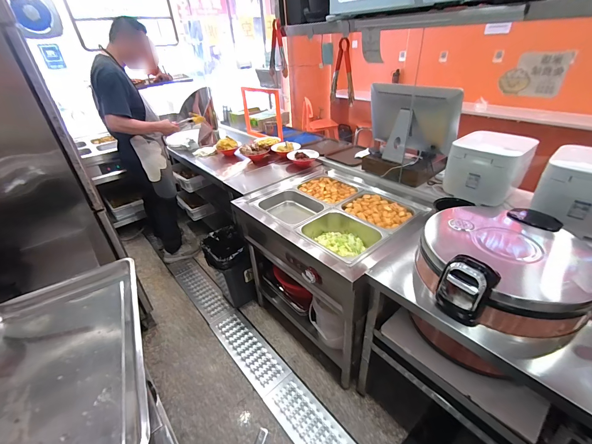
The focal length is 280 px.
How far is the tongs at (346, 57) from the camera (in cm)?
110.7
